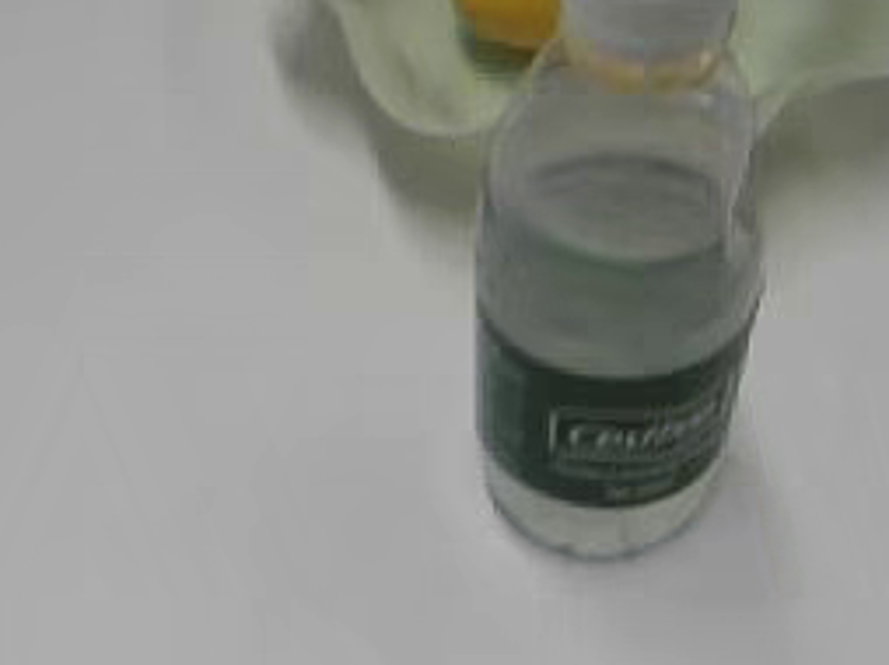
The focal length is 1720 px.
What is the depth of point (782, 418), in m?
0.449
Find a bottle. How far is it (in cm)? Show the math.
Position in the image: (621, 281)
Endpoints: (481, 213), (750, 213)
Size in pixels = 750 - 481 = 269 px
Real size: about 5.4 cm
Distance from the camera = focal length * real size / size in pixels = 1720 * 5.4 / 269 = 34.5 cm
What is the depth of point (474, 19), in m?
0.500
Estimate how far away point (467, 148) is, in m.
0.499
